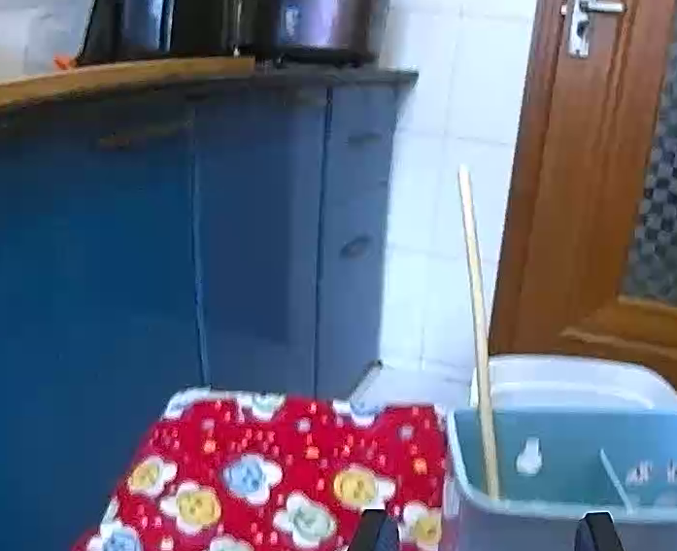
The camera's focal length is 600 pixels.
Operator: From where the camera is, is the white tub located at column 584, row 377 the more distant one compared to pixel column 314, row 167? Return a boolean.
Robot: False
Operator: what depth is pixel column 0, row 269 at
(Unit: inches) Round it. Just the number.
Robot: 19
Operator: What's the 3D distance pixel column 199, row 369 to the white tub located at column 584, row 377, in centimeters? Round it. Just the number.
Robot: 60
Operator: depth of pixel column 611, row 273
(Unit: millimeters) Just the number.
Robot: 1304
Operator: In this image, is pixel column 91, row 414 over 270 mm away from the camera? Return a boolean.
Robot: True
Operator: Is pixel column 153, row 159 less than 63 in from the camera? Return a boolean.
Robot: True
